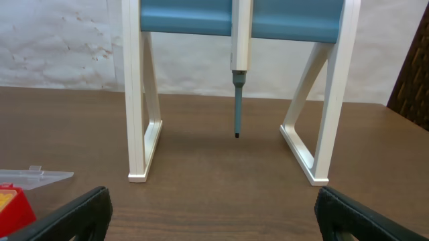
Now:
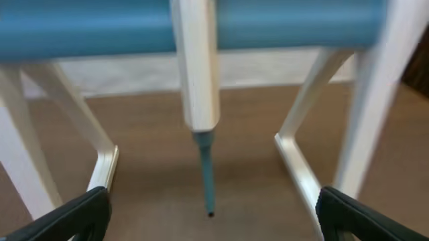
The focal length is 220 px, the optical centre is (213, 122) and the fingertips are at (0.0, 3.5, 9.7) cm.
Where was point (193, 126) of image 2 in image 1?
[236, 68]
